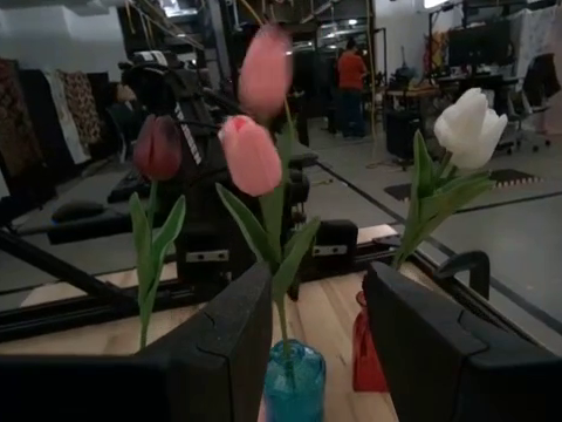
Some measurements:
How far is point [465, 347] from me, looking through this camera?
0.2 feet
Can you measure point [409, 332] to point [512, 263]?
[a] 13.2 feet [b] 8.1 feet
b
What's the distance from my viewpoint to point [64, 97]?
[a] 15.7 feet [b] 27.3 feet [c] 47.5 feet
a
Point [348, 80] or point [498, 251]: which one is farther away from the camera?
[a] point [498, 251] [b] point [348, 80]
b
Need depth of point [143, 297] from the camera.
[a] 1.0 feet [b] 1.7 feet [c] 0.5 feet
a
